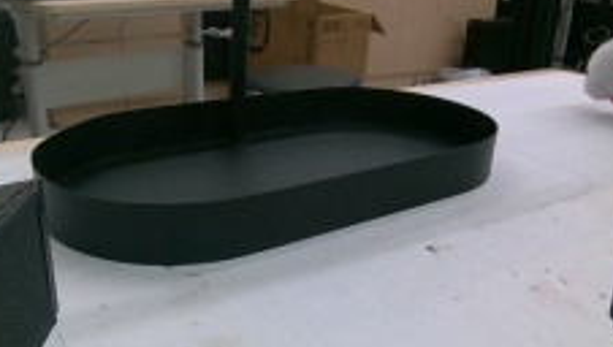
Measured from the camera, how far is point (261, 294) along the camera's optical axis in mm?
245

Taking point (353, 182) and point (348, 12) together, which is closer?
point (353, 182)

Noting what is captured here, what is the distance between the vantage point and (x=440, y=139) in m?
0.447

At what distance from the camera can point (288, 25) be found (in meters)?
2.412

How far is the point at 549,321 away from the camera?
0.237m

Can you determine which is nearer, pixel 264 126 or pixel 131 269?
pixel 131 269

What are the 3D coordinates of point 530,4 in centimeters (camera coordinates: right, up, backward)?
(54.6, 41.6, -146.9)

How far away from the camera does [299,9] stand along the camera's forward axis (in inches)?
91.88

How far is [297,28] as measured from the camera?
2377 mm

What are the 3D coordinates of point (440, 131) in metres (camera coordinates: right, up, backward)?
(0.101, 0.032, -0.453)

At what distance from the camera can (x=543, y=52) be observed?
1510 millimetres

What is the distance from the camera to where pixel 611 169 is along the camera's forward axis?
40.7 cm

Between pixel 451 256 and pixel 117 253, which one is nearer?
pixel 117 253

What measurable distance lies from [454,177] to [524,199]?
0.046 metres

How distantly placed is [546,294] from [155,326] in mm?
164

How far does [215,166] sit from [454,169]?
0.485 ft

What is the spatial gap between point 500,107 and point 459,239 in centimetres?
29.6

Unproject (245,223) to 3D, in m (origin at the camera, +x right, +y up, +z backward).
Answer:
(-0.028, -0.023, -0.265)

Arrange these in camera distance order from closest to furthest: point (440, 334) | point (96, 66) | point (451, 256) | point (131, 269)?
1. point (440, 334)
2. point (131, 269)
3. point (451, 256)
4. point (96, 66)

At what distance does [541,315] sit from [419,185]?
0.105 metres

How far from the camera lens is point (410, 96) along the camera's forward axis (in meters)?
0.465

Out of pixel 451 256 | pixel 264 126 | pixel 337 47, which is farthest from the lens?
pixel 337 47

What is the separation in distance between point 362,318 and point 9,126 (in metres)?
2.649
